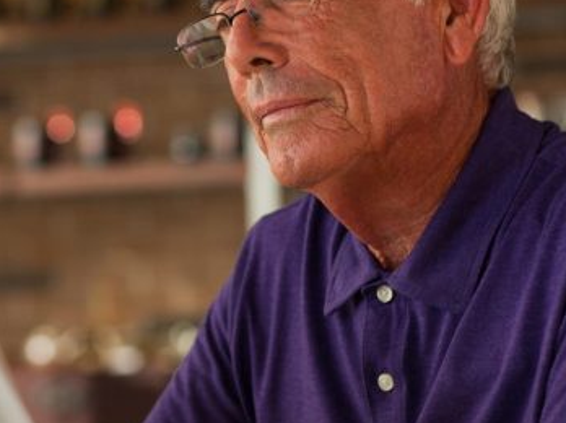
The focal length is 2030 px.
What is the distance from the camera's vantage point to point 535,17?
5.38 metres

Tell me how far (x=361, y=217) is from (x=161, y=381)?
3.43m

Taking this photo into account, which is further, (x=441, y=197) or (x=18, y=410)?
(x=441, y=197)

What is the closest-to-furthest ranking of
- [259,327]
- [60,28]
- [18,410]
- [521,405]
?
[18,410], [521,405], [259,327], [60,28]

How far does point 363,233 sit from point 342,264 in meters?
0.03

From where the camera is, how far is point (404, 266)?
1770mm

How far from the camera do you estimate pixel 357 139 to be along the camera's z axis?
1.84 m

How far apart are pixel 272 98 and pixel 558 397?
0.45 metres

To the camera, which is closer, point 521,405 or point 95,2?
point 521,405

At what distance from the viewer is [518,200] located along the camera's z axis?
1748 millimetres

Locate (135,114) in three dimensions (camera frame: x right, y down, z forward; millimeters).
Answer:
(-406, -267, 5601)

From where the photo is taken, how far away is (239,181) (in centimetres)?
535

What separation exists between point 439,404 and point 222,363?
351mm

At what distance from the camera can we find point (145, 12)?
5499 millimetres

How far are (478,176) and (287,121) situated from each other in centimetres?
18

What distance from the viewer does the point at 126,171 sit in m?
5.44

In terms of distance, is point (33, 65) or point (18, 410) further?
point (33, 65)

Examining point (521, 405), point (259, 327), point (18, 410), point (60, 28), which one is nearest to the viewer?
point (18, 410)

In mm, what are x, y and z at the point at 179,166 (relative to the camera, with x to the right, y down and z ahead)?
(-275, -119, 5400)

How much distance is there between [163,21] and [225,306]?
3481 millimetres

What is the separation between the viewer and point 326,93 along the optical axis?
1.85 m

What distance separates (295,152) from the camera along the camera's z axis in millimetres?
1830

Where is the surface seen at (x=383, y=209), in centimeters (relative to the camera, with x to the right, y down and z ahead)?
(9, 0, 188)
